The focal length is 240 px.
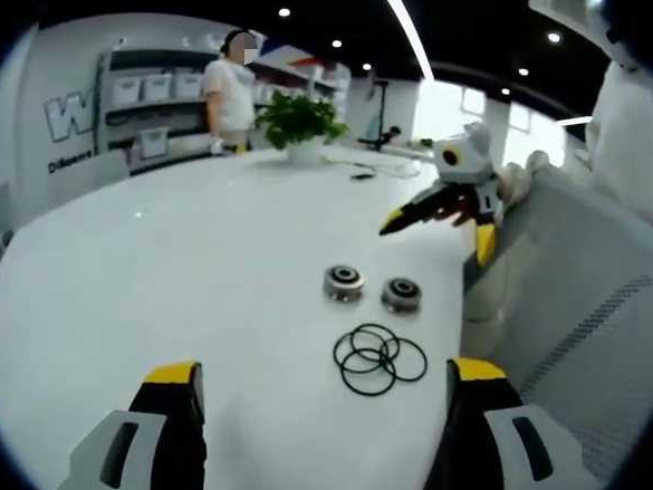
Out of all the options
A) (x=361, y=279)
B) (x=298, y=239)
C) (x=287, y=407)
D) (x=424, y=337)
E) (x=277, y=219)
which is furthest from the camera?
(x=277, y=219)

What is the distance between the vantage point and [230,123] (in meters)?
1.198

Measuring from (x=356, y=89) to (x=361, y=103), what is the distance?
1.075ft

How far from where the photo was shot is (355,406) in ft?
0.437

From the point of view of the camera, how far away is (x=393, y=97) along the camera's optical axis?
4033 mm

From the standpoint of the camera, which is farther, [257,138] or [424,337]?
[257,138]

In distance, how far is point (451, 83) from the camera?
345.2cm

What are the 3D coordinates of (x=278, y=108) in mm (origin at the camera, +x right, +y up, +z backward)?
(-176, 513, -776)

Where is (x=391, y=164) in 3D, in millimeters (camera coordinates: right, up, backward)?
(351, 438, -1209)

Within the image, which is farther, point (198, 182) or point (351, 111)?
point (351, 111)

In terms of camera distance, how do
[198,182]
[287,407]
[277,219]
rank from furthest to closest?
[198,182], [277,219], [287,407]

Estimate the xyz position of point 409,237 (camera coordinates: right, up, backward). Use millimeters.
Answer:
(138, 14, -381)

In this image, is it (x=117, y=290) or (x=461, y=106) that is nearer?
(x=117, y=290)

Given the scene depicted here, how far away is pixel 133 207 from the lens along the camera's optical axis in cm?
42.6

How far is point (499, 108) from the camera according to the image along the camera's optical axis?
3.199 meters

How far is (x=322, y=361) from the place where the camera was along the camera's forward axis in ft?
0.546

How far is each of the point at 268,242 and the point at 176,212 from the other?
0.787 ft

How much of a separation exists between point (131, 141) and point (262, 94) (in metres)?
1.585

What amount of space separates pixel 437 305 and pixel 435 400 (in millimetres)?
117

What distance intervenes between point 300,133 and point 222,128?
2.309ft

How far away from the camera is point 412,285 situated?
0.759 ft

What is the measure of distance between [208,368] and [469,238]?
471mm

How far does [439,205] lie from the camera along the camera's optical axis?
12.37 inches
